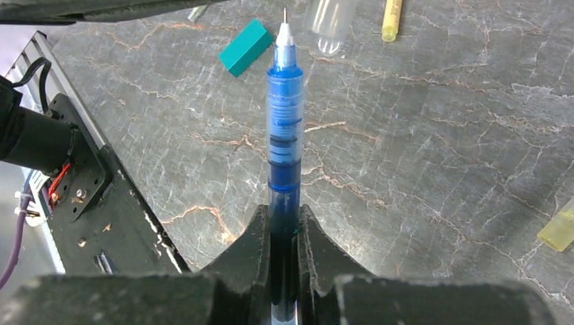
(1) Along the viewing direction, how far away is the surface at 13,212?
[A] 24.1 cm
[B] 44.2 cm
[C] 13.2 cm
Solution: B
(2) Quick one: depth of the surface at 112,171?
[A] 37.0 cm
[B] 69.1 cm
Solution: A
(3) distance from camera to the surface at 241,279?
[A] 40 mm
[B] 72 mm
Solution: B
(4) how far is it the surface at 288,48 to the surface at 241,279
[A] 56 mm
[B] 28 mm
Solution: A
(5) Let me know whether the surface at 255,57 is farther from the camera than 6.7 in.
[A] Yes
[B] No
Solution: A
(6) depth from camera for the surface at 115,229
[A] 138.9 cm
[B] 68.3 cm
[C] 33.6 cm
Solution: C
